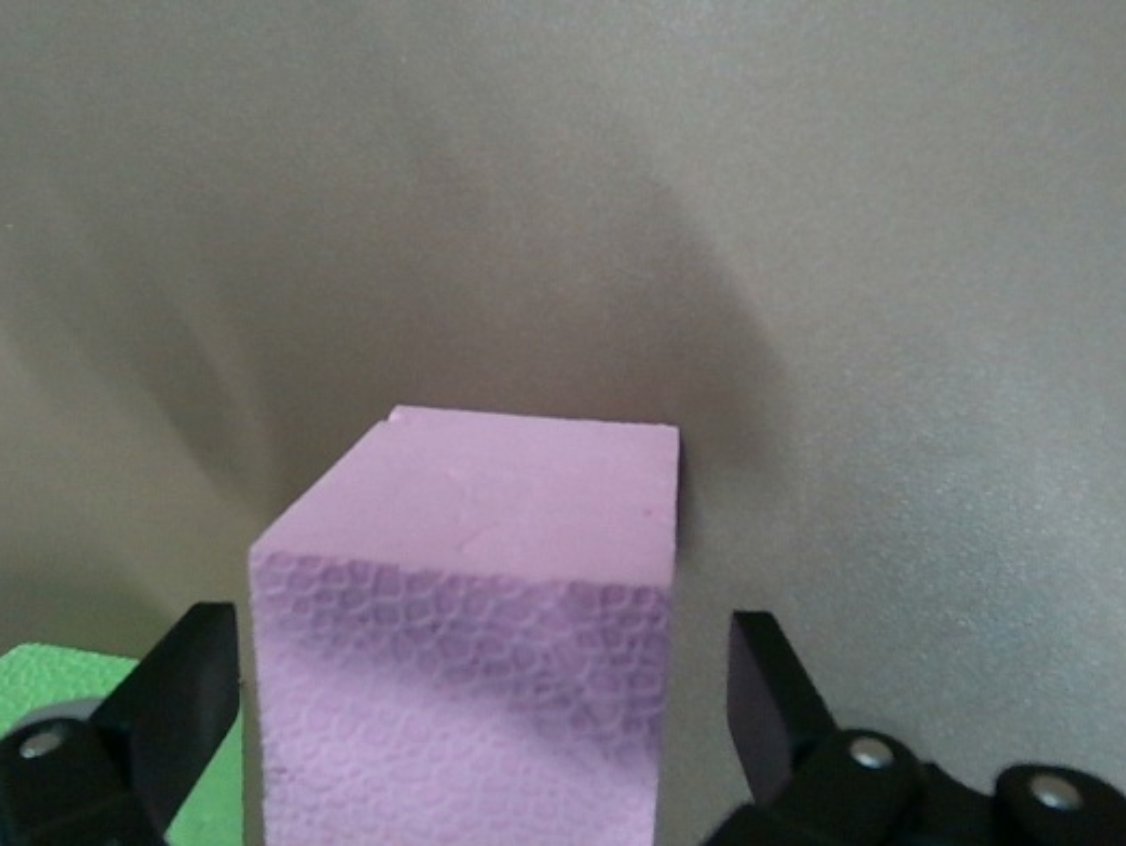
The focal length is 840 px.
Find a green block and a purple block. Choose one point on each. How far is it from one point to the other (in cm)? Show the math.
Green block: pixel (39, 674), depth ≈ 20.0 cm
Purple block: pixel (460, 592), depth ≈ 11.4 cm
Difference across the image ≈ 11.9 cm
Depth difference = 20.0 - 11.4 = 8.6 cm
Total distance = √(difference across the image² + depth difference²) = √(11.9² + 8.6²) = 14.7 cm
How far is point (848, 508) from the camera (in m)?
0.169
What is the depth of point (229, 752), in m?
0.202
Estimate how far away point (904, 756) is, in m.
0.103
